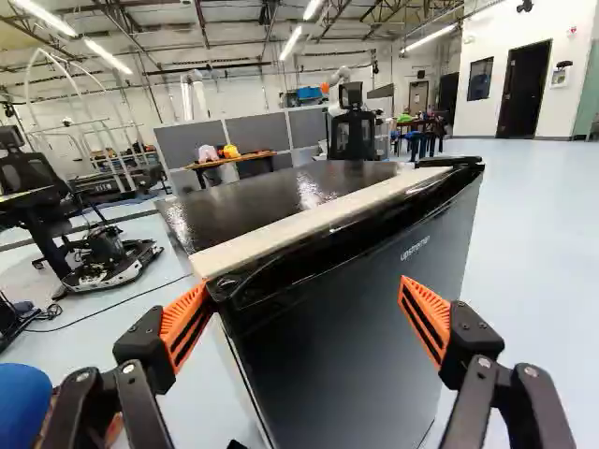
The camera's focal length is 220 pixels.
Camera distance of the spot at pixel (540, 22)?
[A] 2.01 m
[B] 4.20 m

[B] 4.20 m

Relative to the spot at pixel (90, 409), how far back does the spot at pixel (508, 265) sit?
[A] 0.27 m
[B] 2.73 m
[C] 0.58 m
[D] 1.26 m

[D] 1.26 m

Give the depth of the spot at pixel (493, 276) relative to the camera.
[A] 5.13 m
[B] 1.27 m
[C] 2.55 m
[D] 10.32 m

[B] 1.27 m

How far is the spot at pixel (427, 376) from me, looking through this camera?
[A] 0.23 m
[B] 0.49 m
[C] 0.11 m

[B] 0.49 m

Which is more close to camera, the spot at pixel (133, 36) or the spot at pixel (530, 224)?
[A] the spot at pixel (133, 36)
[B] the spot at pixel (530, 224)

[B] the spot at pixel (530, 224)

